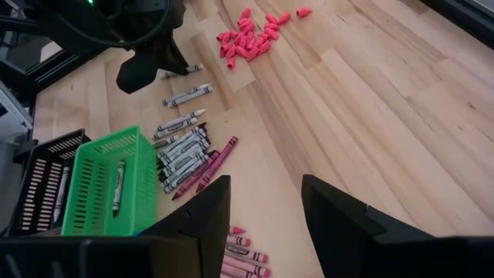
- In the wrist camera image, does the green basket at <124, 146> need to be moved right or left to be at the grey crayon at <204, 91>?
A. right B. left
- A. right
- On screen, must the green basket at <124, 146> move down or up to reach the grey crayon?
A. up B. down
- A. up
